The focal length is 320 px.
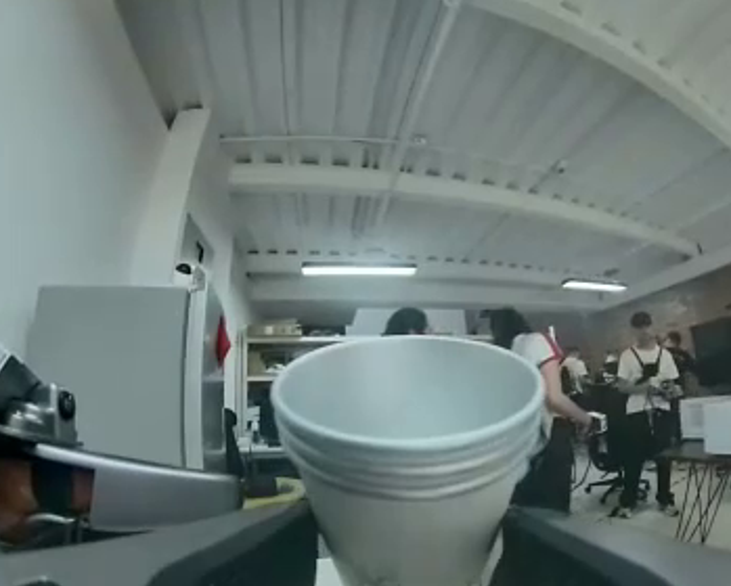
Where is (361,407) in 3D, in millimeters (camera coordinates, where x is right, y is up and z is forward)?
(-2, -39, 105)

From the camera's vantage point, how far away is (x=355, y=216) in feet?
10.393

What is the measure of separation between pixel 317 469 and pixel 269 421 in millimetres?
3212

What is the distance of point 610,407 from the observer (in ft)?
7.433

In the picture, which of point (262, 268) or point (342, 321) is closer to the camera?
point (262, 268)

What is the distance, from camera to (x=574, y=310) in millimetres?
4551

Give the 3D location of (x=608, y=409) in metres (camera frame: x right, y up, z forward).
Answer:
(2.249, -1.017, 2.281)

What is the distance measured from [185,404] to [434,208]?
2760 millimetres

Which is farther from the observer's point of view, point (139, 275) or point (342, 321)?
point (342, 321)

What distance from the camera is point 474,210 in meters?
3.024

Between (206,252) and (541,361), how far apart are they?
195.8 centimetres

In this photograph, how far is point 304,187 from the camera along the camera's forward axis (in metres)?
2.425

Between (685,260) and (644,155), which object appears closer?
(644,155)

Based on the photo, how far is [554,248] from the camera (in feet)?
11.943

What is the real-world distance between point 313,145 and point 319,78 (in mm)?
570

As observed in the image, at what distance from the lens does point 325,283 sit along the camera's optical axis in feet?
13.767

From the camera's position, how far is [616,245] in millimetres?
3413

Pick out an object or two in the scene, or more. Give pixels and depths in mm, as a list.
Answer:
- cups (407, 432): 106 mm
